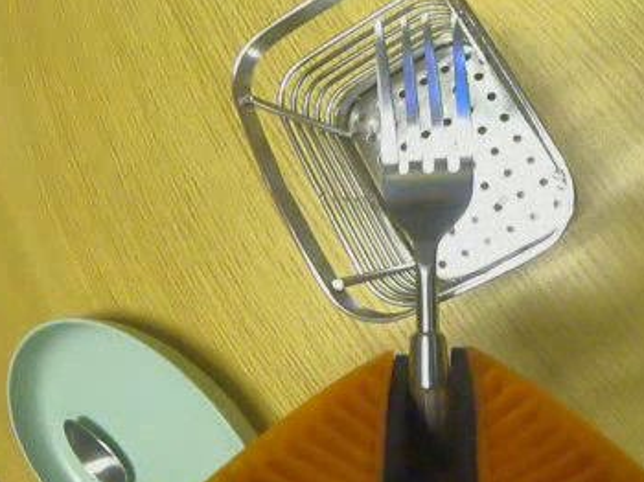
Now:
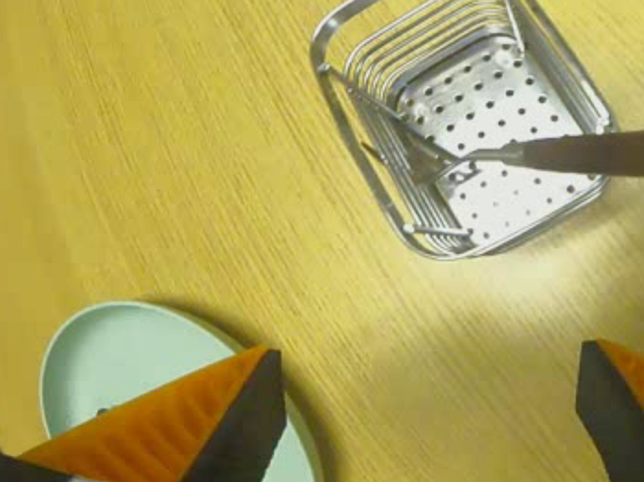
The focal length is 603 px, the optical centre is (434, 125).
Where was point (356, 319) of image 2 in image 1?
[310, 342]
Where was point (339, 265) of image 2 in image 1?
[292, 289]
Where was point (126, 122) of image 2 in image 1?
[78, 130]
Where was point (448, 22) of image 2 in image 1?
[396, 36]
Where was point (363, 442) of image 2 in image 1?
hidden
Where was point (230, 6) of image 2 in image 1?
[180, 7]
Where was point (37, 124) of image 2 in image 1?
out of view
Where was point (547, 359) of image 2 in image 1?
hidden
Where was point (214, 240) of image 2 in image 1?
[166, 257]
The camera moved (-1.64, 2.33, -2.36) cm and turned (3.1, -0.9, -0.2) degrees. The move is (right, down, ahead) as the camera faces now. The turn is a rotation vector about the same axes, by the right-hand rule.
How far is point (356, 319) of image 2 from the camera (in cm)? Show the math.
Same point in image 1: (310, 342)
Lens distortion: too large to triangulate
Depth by eye ≈ 28.0 cm
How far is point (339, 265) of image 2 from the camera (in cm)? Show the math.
Same point in image 1: (292, 289)
Lens distortion: too large to triangulate
Depth by eye ≈ 29.0 cm
